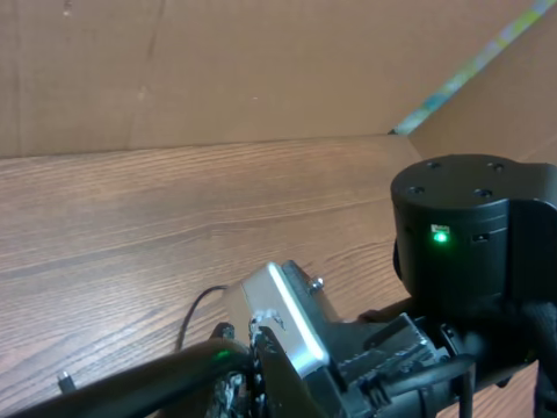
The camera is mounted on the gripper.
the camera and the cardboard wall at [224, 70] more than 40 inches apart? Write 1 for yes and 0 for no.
0
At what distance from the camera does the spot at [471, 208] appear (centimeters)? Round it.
Roughly 16 centimeters
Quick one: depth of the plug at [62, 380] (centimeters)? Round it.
Roughly 38 centimeters
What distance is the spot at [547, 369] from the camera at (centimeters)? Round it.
Roughly 17 centimeters
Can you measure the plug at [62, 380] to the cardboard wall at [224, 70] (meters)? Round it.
Roughly 0.44 meters
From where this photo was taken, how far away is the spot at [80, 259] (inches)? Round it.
Roughly 18 inches
